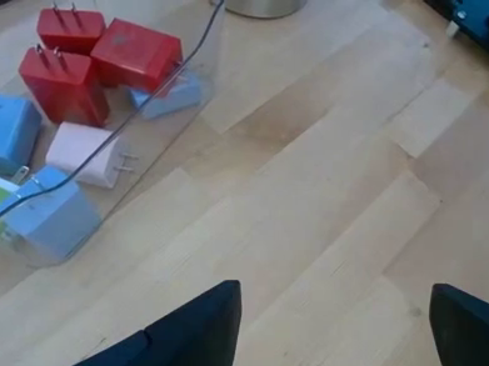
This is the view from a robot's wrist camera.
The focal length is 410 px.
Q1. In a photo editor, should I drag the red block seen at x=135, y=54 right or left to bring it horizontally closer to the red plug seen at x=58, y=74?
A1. Left.

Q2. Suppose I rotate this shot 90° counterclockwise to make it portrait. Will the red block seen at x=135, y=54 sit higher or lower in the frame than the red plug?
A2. Higher.

